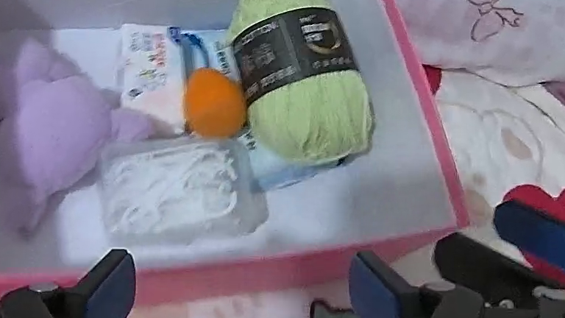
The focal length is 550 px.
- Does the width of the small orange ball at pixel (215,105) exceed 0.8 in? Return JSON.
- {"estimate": true}
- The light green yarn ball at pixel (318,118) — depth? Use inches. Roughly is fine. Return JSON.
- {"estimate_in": 12}
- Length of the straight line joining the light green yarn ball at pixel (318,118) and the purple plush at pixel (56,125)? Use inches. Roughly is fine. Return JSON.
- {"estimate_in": 6}
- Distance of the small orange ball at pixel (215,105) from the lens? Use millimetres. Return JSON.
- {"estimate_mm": 337}
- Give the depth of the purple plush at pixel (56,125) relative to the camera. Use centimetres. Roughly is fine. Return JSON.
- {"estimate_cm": 30}
